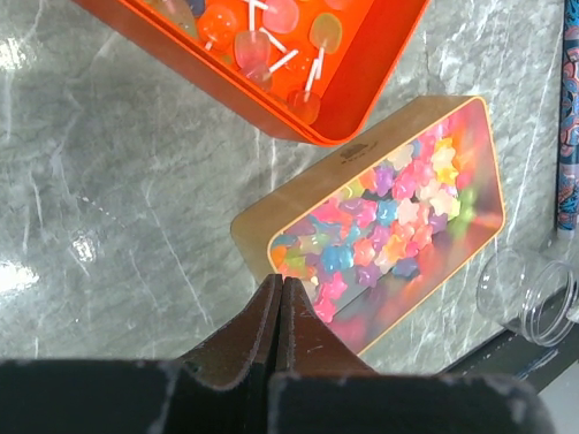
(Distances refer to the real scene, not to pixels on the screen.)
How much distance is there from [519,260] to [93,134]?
415mm

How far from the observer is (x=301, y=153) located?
302mm

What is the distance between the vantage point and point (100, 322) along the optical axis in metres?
0.26

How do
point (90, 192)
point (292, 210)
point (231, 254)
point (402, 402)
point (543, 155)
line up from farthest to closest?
point (543, 155) → point (231, 254) → point (292, 210) → point (90, 192) → point (402, 402)

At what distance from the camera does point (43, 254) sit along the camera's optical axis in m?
0.24

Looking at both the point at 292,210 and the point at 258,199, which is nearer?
the point at 292,210

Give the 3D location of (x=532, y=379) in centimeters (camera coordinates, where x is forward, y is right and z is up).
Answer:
(52.9, 29.6, -19.8)

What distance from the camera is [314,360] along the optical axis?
0.08 meters

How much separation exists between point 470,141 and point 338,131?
0.444 feet

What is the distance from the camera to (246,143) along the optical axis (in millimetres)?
280

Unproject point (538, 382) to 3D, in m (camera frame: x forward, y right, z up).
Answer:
(0.541, 0.310, -0.207)

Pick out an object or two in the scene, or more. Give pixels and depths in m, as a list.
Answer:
- jar (530,294): 0.459 m

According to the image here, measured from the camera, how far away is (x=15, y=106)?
8.53 inches

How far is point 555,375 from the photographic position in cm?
56.2

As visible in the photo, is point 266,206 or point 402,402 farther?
point 266,206

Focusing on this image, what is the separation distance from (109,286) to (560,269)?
47.3cm

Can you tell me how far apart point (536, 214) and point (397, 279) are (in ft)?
0.68

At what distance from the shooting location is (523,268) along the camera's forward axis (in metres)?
0.46
